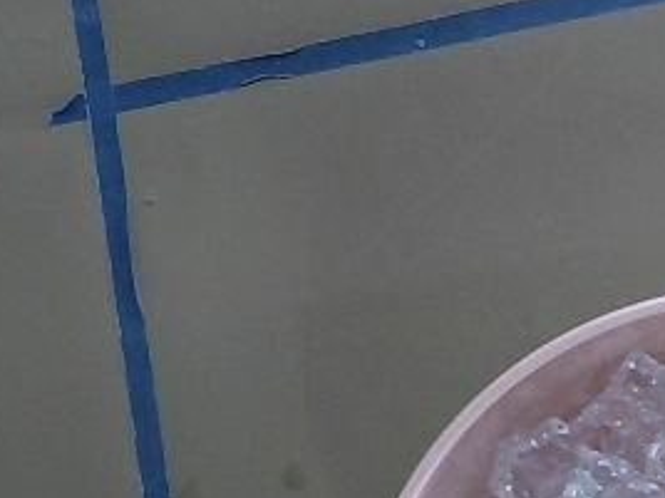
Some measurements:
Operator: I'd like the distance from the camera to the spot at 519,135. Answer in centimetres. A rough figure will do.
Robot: 38cm
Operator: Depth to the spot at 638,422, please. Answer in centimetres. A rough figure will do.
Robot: 33cm
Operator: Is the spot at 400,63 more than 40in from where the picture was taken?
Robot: no
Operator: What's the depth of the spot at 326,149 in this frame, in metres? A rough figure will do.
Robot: 0.39m
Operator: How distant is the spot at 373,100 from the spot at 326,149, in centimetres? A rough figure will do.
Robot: 2cm
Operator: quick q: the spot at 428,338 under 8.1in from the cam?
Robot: no
